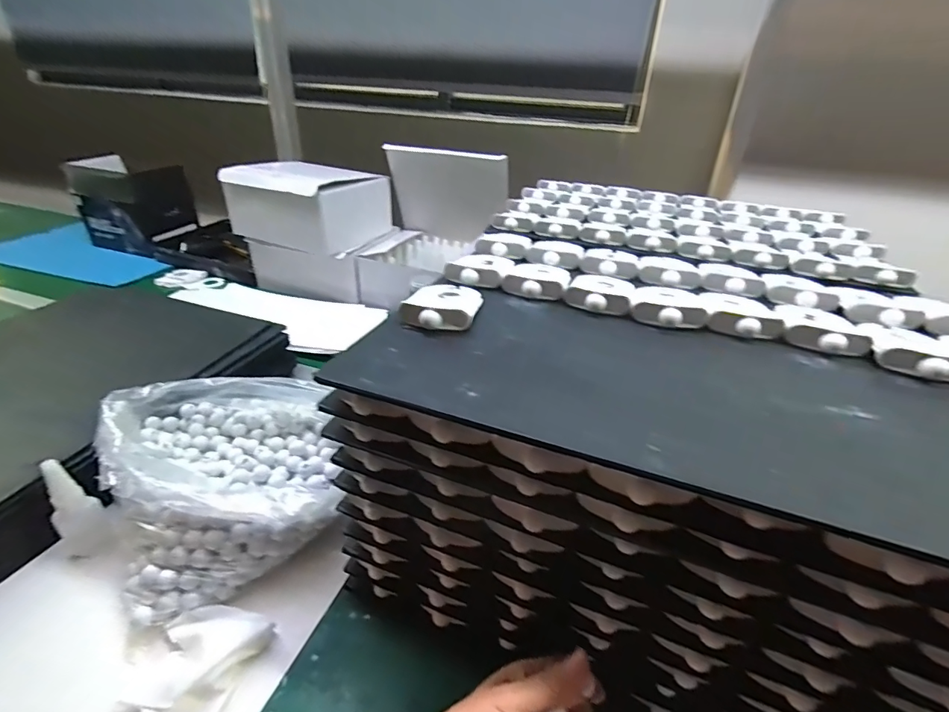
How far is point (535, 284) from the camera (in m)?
0.44
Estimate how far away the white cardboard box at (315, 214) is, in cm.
89.8
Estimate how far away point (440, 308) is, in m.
0.38
